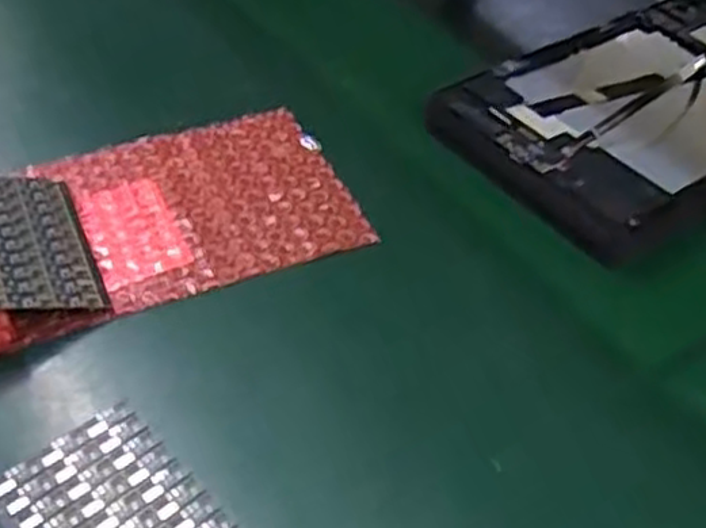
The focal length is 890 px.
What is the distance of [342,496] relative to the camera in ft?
1.142

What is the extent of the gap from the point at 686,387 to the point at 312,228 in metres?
0.195

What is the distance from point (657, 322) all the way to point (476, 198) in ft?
0.369

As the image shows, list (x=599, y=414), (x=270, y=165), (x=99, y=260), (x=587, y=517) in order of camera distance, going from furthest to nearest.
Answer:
(x=270, y=165)
(x=99, y=260)
(x=599, y=414)
(x=587, y=517)

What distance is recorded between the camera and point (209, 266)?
43.2 centimetres

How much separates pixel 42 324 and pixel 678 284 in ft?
0.996

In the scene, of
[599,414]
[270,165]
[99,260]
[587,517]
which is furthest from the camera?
[270,165]

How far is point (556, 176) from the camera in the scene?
46.4 centimetres

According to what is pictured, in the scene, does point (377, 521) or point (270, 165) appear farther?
point (270, 165)

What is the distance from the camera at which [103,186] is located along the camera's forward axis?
47.4cm

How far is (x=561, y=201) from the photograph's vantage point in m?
0.457

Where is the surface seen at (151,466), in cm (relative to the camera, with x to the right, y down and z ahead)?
(-8.0, 8.0, 35.3)

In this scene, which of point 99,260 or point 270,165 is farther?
point 270,165

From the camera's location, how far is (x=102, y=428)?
366 millimetres

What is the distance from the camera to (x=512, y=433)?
366mm

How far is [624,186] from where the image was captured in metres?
0.456

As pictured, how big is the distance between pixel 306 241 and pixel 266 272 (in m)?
0.027

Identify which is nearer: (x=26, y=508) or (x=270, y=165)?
(x=26, y=508)

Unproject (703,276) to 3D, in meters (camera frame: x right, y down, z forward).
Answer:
(0.179, 0.006, 0.443)

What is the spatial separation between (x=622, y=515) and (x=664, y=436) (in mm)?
49

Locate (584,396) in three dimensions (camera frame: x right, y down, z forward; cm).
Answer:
(10.1, 5.8, 38.1)

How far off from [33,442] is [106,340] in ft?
0.190

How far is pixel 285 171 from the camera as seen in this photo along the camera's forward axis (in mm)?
481
